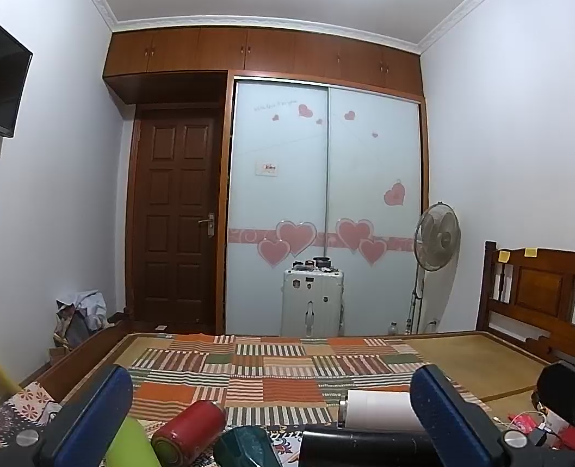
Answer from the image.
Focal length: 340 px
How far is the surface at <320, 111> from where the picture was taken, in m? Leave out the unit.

2.388

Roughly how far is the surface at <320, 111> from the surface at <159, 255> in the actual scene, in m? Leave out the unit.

1.822

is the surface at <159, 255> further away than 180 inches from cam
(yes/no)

No

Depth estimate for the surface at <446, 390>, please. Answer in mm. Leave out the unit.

86

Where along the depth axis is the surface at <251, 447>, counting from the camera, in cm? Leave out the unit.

30.7

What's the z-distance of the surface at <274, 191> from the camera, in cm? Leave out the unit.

235.4

